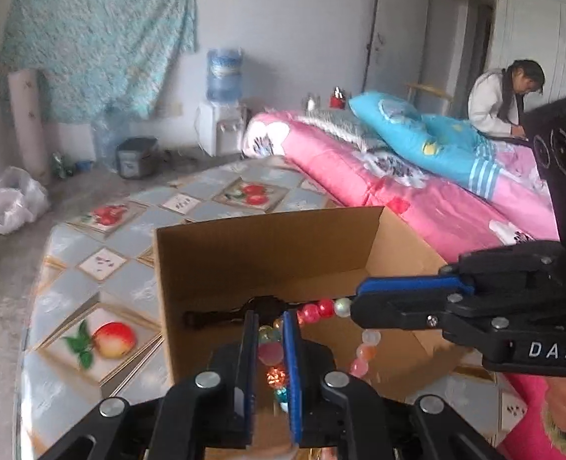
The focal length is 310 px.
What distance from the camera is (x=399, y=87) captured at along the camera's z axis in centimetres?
267.8

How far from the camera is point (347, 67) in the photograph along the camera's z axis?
2348mm

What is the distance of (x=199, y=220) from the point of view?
523 mm

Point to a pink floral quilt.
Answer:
(425, 202)

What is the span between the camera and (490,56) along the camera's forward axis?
6.500 ft

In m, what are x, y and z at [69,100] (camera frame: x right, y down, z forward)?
(-1.356, -0.866, 1.499)

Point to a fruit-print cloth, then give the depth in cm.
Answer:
(106,341), 29.5 cm

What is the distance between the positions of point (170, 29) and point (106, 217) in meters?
1.746

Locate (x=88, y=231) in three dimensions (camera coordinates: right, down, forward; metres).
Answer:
(-0.337, -0.002, 0.455)

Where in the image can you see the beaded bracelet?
(318, 311)

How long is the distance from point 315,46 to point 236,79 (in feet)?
2.546

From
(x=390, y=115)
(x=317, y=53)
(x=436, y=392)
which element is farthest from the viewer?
(x=317, y=53)

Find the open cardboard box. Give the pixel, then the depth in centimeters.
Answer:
[216, 256], 34.9 centimeters

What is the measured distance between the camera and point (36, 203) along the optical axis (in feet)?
4.013

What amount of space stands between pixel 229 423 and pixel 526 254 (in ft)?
0.570

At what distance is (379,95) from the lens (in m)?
0.913

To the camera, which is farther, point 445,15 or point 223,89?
point 445,15

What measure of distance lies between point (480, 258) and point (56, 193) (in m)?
1.959

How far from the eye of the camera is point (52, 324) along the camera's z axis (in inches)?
11.54

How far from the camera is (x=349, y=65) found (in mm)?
2348

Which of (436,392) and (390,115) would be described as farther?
(390,115)
